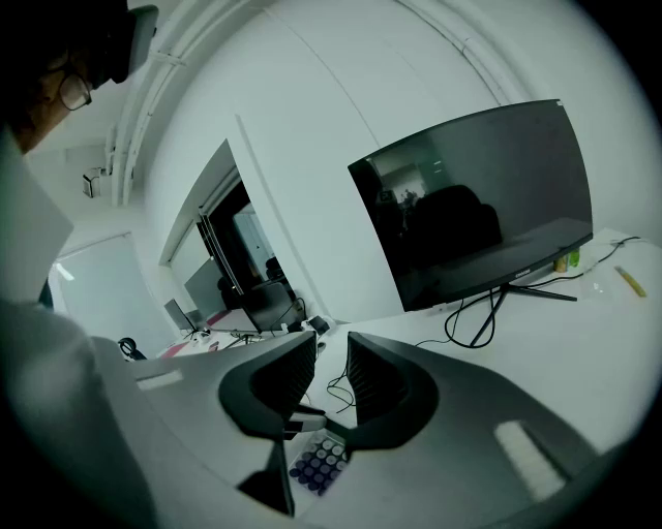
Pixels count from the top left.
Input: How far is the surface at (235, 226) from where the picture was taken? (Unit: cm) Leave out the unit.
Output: 104
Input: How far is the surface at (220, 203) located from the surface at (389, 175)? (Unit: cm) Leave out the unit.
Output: 123
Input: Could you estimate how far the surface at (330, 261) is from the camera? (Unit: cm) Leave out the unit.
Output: 63
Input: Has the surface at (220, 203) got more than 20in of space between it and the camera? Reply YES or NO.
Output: YES.
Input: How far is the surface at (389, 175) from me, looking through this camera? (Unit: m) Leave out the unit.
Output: 0.28
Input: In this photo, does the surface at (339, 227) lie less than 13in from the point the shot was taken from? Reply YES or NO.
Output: NO.
